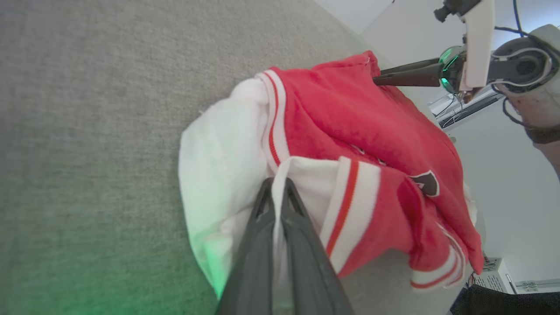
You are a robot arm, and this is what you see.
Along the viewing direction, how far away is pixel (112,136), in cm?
7.9 cm

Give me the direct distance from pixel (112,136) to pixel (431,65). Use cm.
31.6 cm

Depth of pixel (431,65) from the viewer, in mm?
252 mm

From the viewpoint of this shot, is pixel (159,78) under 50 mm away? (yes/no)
No

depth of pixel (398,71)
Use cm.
26.4 cm

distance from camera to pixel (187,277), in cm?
7.9 cm

